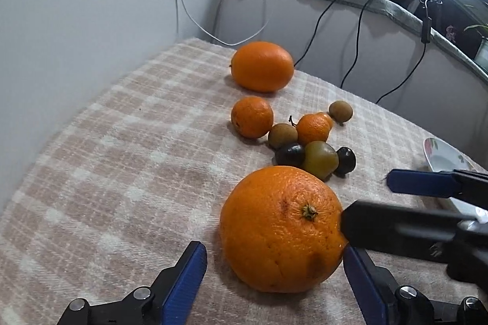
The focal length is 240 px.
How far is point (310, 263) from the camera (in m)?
0.108
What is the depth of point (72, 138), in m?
0.152
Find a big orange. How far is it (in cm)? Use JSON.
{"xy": [283, 242], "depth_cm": 10.6}
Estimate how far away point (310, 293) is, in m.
0.139
